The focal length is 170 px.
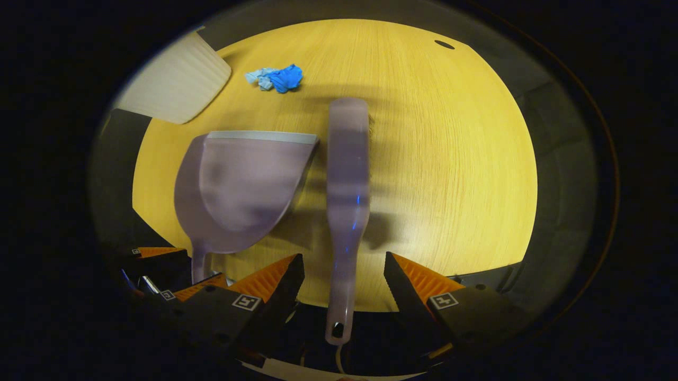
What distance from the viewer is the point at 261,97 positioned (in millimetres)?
199

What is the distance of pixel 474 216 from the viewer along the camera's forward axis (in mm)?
163

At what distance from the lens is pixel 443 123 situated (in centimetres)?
17.0

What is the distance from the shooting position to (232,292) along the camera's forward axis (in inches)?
2.61

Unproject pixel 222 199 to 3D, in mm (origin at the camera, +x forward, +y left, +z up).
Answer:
(201, 168, -8)

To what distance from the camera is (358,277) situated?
0.588 feet

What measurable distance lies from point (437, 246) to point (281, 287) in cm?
17.1

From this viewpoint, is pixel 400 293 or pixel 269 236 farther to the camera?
pixel 269 236

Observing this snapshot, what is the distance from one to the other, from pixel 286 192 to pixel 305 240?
0.222 ft

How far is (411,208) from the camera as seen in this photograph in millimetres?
173

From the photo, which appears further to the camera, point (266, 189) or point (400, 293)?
point (266, 189)

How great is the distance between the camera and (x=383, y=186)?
0.18 metres

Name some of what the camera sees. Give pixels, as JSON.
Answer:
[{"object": "broom", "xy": [347, 196]}]

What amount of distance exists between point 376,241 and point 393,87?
0.738 ft

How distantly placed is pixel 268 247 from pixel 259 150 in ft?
0.47

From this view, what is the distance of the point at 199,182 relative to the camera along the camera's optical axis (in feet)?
0.67

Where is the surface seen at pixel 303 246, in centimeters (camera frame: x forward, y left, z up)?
(18.8, 4.3, -6.9)
